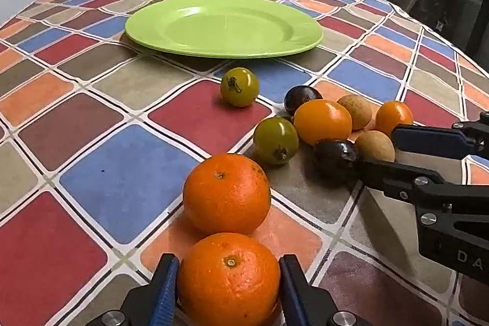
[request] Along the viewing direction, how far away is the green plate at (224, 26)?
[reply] roughly 32.5 cm
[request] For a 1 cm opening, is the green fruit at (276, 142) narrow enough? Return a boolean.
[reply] false
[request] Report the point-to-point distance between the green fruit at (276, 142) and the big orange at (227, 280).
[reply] roughly 9.3 cm
